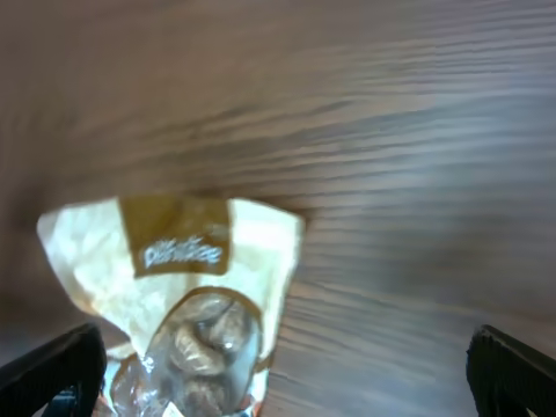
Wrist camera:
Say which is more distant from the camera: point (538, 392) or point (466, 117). Point (466, 117) is the more distant one.
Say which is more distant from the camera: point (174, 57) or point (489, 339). Point (174, 57) is the more distant one.
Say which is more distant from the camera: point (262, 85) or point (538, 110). Point (262, 85) is the more distant one.
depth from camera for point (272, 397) I'd estimate 10.9 inches.
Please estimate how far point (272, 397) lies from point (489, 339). Somewhere around 8.9 inches.
